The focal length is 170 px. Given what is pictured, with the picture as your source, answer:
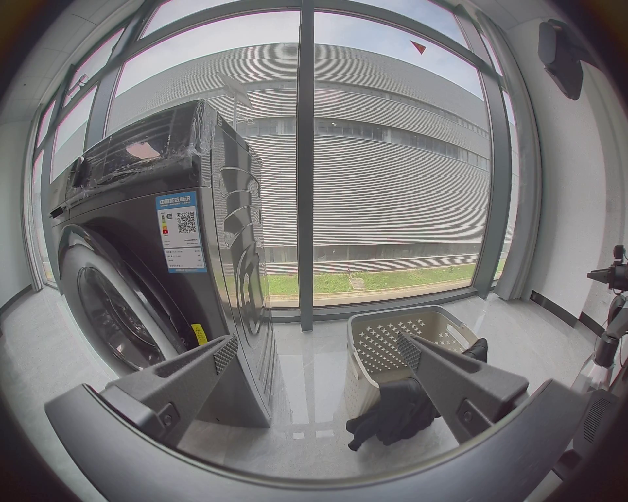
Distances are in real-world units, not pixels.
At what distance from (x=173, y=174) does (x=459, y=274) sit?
166.6 cm

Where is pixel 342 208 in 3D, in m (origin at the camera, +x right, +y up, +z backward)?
(0.153, 0.222, -0.866)

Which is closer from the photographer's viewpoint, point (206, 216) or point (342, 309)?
point (206, 216)

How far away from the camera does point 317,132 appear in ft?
2.41

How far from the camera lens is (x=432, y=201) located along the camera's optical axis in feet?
2.94

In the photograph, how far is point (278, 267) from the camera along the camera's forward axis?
35.88 inches

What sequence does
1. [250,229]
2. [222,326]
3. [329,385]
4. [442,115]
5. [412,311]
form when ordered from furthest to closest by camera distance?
1. [442,115]
2. [329,385]
3. [412,311]
4. [250,229]
5. [222,326]

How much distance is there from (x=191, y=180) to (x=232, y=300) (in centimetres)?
20.0

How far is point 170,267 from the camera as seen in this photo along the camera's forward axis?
201 mm

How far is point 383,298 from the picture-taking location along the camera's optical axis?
42.21 inches

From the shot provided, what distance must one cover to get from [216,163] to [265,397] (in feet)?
1.94

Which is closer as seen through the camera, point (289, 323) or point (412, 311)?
point (412, 311)

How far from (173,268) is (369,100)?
42.22 inches

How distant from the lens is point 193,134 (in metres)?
0.15

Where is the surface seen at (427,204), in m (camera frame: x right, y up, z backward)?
(0.698, 0.286, -0.899)

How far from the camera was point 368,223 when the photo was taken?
2.965 ft

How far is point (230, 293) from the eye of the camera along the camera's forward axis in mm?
265
